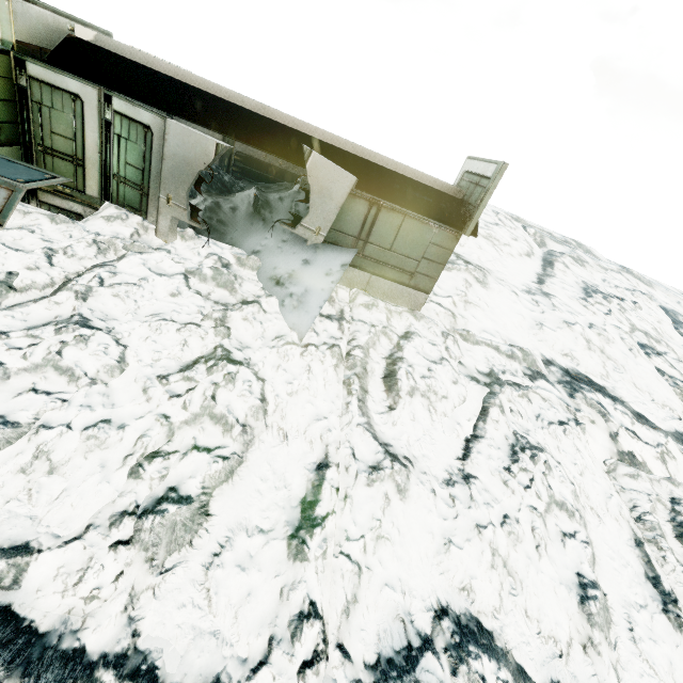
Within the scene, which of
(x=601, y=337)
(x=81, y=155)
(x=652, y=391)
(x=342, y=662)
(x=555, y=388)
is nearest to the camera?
(x=342, y=662)

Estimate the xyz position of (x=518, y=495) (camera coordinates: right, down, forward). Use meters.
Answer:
(3.27, 2.86, 6.33)

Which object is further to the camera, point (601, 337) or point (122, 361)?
point (601, 337)

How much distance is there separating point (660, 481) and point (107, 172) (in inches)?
607

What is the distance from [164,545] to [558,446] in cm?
793

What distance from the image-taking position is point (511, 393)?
28.1ft

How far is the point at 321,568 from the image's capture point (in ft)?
14.5

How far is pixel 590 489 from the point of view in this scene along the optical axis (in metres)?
7.25

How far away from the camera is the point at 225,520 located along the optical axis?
4523 mm

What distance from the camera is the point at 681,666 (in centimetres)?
521

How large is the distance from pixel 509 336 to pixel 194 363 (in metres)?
9.52

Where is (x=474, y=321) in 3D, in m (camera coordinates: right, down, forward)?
(4.23, -0.63, 10.87)

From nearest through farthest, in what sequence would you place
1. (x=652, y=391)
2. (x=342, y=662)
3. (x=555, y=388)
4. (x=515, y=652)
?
(x=342, y=662), (x=515, y=652), (x=555, y=388), (x=652, y=391)

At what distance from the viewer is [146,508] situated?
4.16 metres

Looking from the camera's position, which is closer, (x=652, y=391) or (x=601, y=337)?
(x=652, y=391)

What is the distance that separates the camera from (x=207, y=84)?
8438 mm

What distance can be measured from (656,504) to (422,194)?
9.16 metres

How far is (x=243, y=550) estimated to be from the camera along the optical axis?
14.2 feet

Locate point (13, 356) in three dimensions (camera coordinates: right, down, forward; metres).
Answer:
(-4.67, 0.22, 4.86)

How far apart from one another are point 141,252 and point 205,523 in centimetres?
599

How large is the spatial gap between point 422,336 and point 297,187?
5.70 m

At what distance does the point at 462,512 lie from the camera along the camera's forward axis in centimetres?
572
